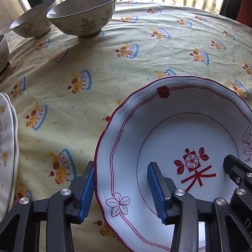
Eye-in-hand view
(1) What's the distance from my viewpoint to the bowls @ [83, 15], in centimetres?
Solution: ~15.0 centimetres
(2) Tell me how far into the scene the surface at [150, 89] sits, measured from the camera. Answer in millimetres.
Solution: ~128 millimetres
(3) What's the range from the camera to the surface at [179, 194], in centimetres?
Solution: ~7.3 centimetres
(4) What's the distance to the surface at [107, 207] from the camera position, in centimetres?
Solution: ~9.1 centimetres
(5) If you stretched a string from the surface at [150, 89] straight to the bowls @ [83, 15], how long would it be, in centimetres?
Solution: ~14.9 centimetres
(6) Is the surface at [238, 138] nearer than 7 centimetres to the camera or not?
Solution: no
